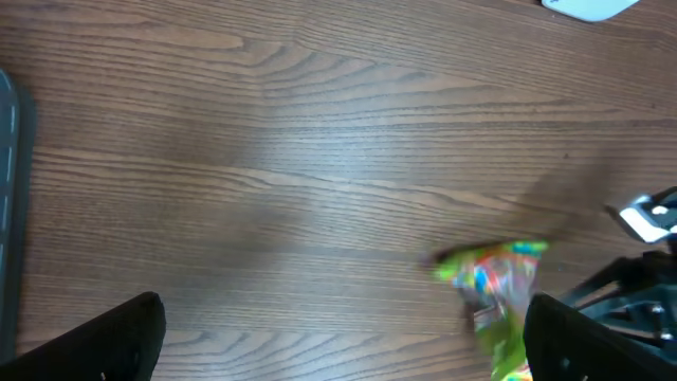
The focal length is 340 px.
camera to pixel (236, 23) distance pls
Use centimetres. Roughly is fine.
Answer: 32 cm, roughly.
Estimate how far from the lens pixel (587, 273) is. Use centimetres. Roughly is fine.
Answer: It's roughly 42 cm from the lens.
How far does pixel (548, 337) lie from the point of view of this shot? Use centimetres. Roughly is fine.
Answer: 8 cm, roughly.
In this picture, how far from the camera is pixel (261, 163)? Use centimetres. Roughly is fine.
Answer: Close to 34 cm.
